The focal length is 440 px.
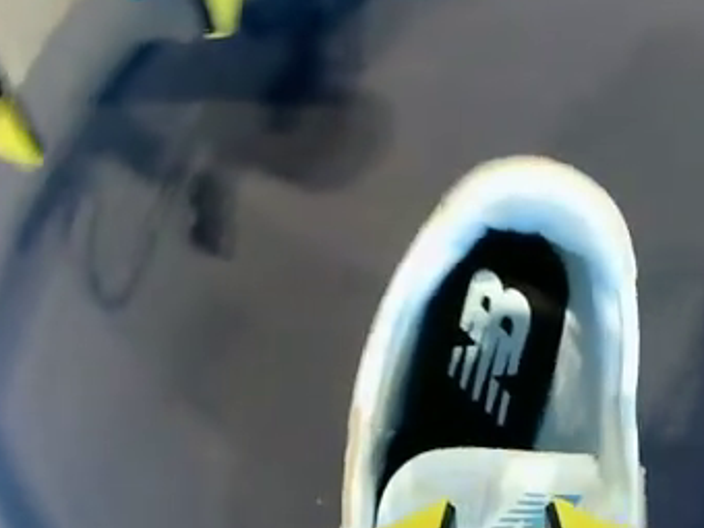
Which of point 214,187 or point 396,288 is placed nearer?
point 396,288

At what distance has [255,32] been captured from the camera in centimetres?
30.3

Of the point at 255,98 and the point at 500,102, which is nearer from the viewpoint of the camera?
the point at 500,102

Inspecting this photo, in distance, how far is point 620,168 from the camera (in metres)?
0.202

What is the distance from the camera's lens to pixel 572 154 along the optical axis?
8.34 inches

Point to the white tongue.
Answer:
(495, 504)

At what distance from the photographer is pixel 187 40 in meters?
0.329

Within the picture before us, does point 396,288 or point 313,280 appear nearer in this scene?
point 396,288

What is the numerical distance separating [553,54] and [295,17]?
7.42 inches

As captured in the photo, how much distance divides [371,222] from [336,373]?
0.264ft

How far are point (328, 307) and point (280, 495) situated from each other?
0.349ft

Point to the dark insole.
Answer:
(485, 340)

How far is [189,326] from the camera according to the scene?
0.255m

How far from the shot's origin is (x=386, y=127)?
246 mm

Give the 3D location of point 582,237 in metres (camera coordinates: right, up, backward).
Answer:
(0.056, 0.008, -0.097)

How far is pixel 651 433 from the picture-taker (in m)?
0.166

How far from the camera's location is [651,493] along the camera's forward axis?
0.158 metres

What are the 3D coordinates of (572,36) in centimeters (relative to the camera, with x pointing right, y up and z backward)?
(12.5, 15.6, -23.1)

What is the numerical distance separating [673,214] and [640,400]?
0.346 ft
